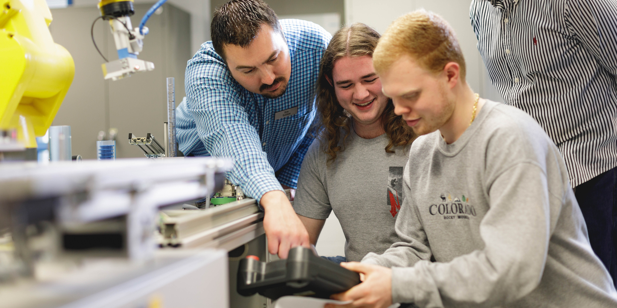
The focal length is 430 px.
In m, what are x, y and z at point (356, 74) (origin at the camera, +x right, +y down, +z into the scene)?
(0.15, -0.25, 1.35)

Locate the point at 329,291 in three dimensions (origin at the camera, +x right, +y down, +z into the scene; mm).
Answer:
(38, 253, 783)

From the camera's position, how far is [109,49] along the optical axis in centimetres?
333

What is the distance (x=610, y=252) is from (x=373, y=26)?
7.73 feet

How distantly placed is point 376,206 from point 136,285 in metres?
0.98

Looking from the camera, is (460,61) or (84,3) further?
(84,3)

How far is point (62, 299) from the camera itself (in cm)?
45

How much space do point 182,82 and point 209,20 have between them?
24.6 inches

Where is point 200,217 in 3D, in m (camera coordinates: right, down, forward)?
(-0.20, 0.12, 0.78)

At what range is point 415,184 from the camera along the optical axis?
1.08m

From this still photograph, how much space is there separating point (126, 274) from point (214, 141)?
2.62 ft

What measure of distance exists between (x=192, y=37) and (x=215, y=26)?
2.53 metres

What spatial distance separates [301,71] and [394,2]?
1.87m

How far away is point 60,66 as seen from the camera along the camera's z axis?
101 centimetres

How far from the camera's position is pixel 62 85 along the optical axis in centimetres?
104

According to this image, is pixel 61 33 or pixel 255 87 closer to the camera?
pixel 255 87

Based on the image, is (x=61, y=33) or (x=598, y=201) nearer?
(x=598, y=201)

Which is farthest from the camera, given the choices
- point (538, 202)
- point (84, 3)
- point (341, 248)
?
point (84, 3)

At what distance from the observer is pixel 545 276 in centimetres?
90

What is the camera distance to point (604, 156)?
4.09 feet

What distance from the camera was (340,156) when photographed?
1.47m

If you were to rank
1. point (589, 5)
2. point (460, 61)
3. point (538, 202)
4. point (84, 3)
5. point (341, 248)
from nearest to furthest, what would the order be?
point (538, 202) → point (460, 61) → point (589, 5) → point (341, 248) → point (84, 3)

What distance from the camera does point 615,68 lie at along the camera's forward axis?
4.13ft
